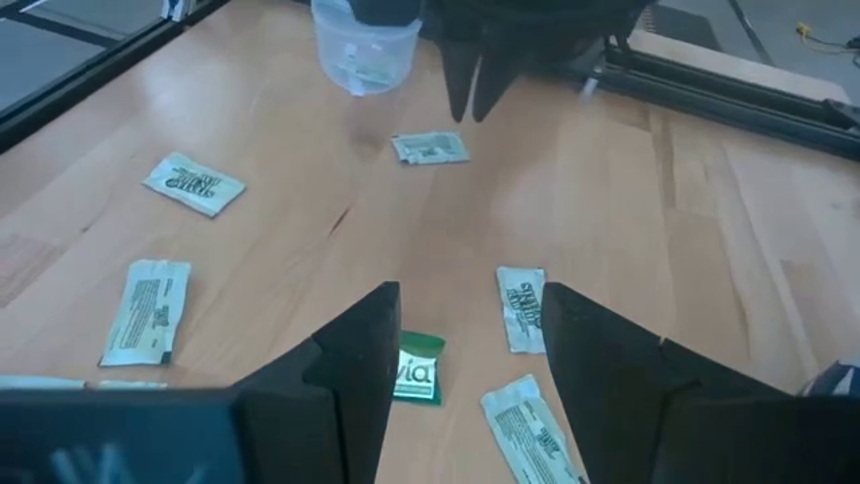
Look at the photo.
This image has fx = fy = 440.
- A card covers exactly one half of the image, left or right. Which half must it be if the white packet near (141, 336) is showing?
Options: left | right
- right
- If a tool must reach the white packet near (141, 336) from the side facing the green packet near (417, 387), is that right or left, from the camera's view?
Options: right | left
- right
